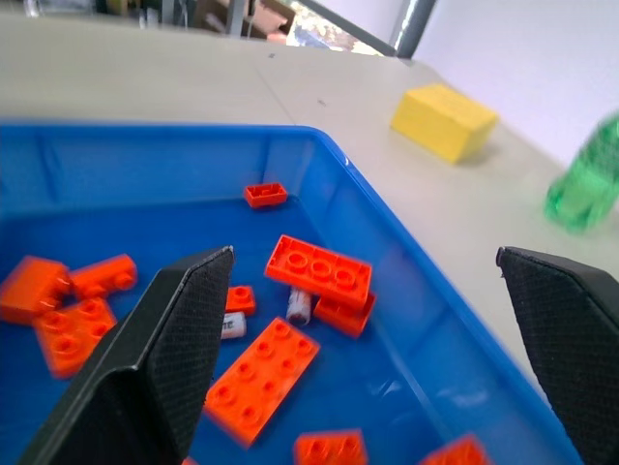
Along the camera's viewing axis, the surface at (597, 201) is 16.4 in out.
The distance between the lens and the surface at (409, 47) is 33.4 in.
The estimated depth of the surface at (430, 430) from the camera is 8.2 in.
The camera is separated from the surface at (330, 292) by 9.1 in.
